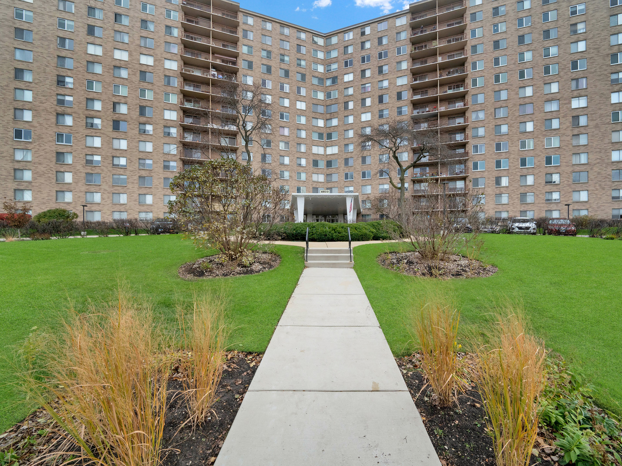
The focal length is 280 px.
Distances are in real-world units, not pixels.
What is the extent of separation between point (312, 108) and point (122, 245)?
41.9m

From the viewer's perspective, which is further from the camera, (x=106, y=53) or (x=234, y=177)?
(x=106, y=53)

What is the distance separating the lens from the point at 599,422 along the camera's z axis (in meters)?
2.49

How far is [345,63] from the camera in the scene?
158 feet

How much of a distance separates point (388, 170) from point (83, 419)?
1693 inches

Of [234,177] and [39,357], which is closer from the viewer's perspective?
[39,357]

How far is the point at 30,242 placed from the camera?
13.7 metres

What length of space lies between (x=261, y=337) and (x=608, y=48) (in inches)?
2067

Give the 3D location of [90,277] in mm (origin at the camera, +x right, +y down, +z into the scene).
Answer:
(-5696, 1160, 7684)

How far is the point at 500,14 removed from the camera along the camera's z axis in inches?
1478

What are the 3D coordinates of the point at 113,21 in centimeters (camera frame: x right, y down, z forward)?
(-2509, -2714, 3771)

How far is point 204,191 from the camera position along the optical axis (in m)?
9.16

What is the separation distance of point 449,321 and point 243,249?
25.6 ft

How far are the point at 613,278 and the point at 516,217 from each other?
34765mm

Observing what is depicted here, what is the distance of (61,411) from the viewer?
2.22m

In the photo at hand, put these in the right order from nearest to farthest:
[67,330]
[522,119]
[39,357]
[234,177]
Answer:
[67,330] < [39,357] < [234,177] < [522,119]

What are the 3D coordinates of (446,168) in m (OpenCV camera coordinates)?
(19.63, -9.38, 40.03)

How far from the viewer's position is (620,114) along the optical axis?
106 feet

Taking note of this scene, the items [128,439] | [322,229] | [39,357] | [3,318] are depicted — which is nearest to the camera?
[128,439]

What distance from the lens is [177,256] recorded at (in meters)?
11.0

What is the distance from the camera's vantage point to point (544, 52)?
116 ft

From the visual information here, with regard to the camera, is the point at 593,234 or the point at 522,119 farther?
the point at 522,119

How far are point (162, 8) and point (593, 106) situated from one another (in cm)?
5721
